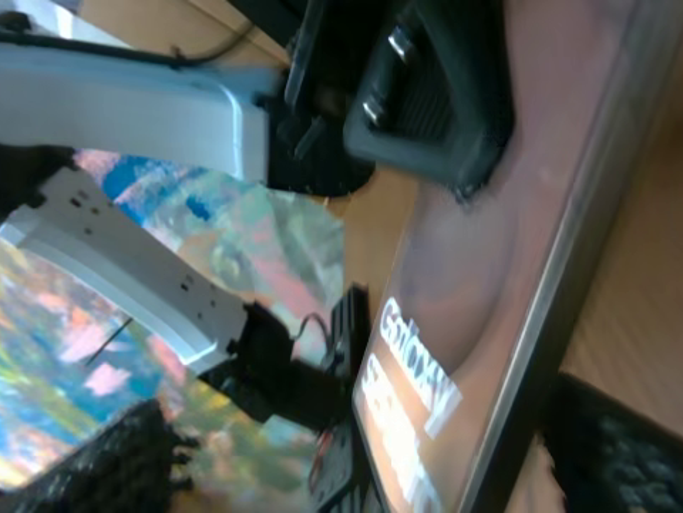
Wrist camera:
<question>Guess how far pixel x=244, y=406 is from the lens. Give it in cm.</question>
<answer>Roughly 42.4 cm</answer>
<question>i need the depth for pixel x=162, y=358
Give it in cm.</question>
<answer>Roughly 122.6 cm</answer>
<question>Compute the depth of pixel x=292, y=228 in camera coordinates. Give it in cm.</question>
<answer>Roughly 102.6 cm</answer>
